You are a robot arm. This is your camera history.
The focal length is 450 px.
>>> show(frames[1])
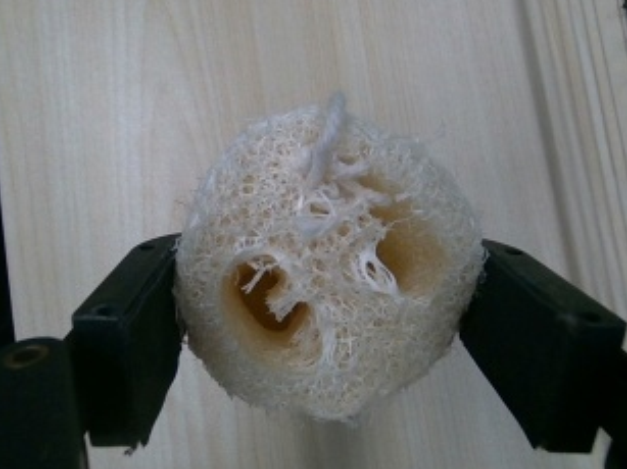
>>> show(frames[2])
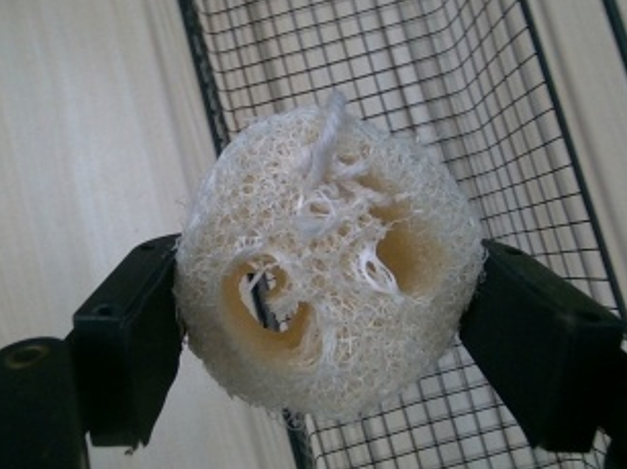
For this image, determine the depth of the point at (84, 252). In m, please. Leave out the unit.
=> 0.261
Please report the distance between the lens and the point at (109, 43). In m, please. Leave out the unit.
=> 0.270
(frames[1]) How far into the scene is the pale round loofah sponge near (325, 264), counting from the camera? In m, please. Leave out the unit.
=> 0.072
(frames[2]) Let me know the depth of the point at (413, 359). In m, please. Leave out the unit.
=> 0.078
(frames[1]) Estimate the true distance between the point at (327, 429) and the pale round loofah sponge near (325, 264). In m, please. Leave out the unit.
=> 0.113
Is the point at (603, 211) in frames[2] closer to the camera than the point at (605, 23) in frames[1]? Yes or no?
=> no
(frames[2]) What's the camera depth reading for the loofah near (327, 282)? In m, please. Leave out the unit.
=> 0.073
